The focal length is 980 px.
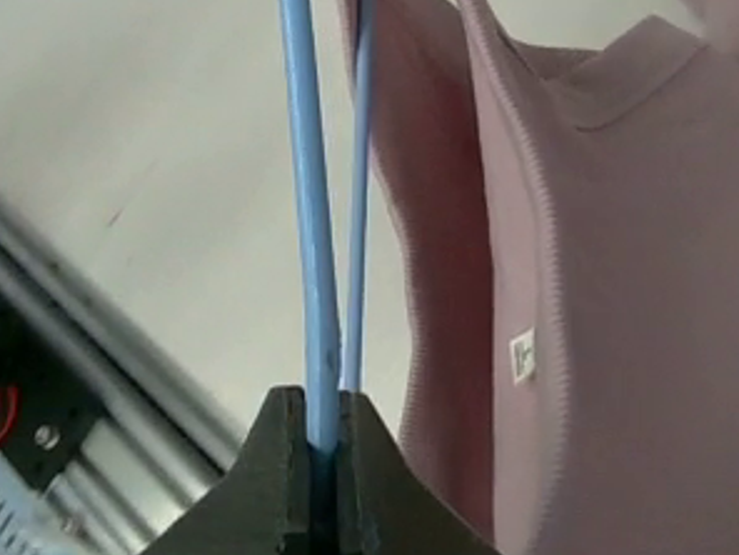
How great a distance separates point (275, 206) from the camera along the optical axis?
0.56 m

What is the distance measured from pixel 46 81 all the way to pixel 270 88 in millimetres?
197

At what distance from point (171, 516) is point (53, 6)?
383 mm

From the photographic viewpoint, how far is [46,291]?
630mm

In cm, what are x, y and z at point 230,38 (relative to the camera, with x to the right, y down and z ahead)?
(-8.6, -14.8, 60.5)

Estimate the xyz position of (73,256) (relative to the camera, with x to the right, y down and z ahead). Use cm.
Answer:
(-19.1, -1.4, 62.4)

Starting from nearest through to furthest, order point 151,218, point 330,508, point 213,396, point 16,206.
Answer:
point 330,508 < point 213,396 < point 151,218 < point 16,206

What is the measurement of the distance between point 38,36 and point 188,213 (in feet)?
0.71

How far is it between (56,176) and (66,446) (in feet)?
0.61

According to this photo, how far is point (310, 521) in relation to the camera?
9.3 cm

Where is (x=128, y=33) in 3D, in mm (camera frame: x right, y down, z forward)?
(-162, -163, 651)

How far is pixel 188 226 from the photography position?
58.3cm

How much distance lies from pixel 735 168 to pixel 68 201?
0.42m

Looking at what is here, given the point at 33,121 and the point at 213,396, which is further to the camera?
the point at 33,121

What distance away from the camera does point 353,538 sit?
88mm

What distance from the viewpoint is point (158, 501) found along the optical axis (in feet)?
1.79

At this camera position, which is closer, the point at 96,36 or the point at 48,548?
the point at 48,548

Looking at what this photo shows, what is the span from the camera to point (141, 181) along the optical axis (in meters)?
0.61

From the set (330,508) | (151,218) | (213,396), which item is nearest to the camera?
(330,508)

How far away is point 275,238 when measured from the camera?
1.804ft

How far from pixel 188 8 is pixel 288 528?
0.58 m

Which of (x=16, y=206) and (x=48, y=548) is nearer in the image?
(x=48, y=548)

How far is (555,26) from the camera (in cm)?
50.2
